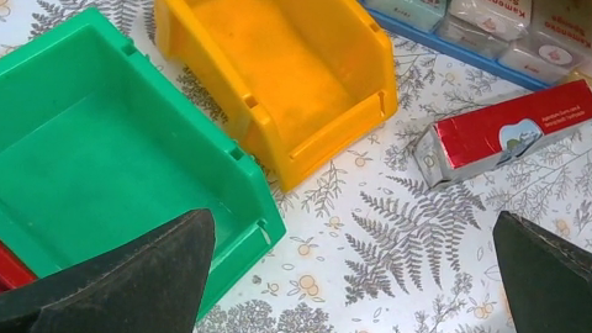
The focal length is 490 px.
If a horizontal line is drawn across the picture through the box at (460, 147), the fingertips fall below it.
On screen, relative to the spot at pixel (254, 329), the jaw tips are higher.
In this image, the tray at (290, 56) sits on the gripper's left.
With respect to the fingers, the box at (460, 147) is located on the right.
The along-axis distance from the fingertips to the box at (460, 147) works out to 0.179 metres.
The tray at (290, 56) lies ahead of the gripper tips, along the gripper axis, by 0.251 metres.
